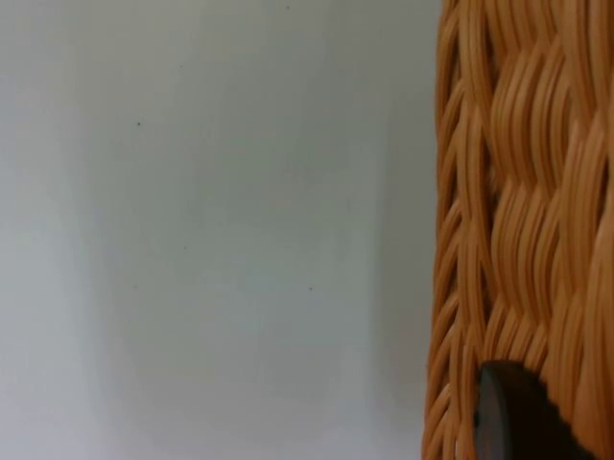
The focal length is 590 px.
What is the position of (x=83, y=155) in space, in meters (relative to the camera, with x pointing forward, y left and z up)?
(0.215, 0.082, 0.031)

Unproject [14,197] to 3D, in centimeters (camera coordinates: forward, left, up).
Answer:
(20.7, 10.3, 1.5)

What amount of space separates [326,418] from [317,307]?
5.8 cm

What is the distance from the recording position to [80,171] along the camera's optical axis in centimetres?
21.5

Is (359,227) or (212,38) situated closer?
(212,38)

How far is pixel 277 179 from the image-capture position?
251mm

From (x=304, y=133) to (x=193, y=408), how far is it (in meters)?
0.128

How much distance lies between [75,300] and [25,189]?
0.147ft

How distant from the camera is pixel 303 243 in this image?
26.2cm

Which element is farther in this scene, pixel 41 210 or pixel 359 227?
pixel 359 227

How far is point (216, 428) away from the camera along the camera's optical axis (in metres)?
0.262

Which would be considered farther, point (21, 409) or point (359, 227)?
point (359, 227)

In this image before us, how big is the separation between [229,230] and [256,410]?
86mm

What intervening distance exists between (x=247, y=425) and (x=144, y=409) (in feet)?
0.160

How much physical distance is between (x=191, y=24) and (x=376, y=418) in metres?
0.206

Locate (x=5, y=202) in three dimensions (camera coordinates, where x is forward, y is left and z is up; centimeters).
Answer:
(20.6, 10.6, 1.3)

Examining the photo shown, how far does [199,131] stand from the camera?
0.231 metres

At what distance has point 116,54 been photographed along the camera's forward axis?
21.2cm

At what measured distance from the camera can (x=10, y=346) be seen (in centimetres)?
21.7

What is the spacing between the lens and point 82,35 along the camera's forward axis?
0.206m

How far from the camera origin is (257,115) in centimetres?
24.1
